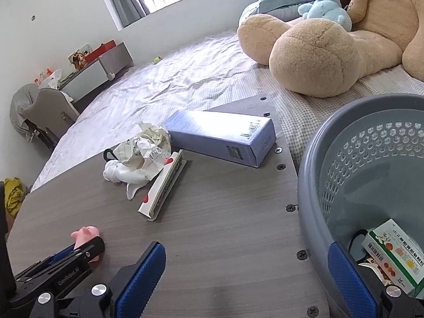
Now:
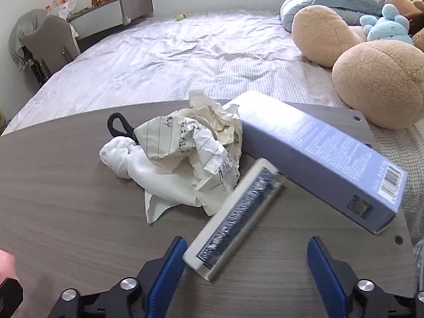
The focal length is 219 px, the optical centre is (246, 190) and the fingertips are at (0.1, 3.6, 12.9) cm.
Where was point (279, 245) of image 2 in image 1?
[194, 189]
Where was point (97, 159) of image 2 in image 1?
[103, 179]
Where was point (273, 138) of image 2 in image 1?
[183, 133]
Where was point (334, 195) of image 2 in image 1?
[221, 152]
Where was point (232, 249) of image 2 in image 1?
[163, 198]
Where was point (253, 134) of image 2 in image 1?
[175, 135]
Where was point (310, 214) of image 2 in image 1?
[212, 168]
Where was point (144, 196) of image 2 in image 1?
[126, 187]
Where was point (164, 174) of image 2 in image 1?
[134, 170]
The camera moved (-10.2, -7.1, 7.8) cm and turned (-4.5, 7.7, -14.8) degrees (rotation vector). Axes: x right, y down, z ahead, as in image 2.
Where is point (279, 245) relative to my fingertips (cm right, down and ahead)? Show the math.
In image 1: (194, 189)
Lens distortion: small
With the camera's turn undone = (194, 189) rotated by (4.5, -7.7, 14.8) degrees = (166, 154)
Parallax in x = 166 - 279 = -113 px
Pixels from centre = 166 - 246 = -80 px
Depth = (focal length × move right - pixels from centre × move ahead) / parallax = (219 × (-10.2) - (-80) × 7.8) / (-113) = (-2233.8 - (-624)) / (-113) = -1609.8 / (-113) = 14.2 cm
Right of the camera = (x - centre x) × depth / focal length = (279 - 246) × 14.2 / 219 = 2.1 cm
Down from the camera = (y - centre y) × depth / focal length = (245 - 190) × 14.2 / 219 = 3.6 cm
From the fingertips = (right, down, depth) - fingertips = (2.1, 3.6, 14.2) - (0.1, 3.6, 12.9) = (2.0, 0.0, 1.3) cm
Would the fingertips close on that exact spot? maybe
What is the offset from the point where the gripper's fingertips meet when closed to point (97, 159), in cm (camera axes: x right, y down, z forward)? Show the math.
In image 1: (103, 179)
Lens distortion: too large to triangulate
Depth by eye ≈ 17.9 cm
Right of the camera ≈ -14.9 cm
Down from the camera ≈ -3.1 cm
From the fingertips = (right, down, depth) - fingertips = (-14.9, -3.1, 17.9) - (0.1, 3.6, 12.9) = (-15.0, -6.7, 5.0) cm
Would the fingertips close on that exact spot? no
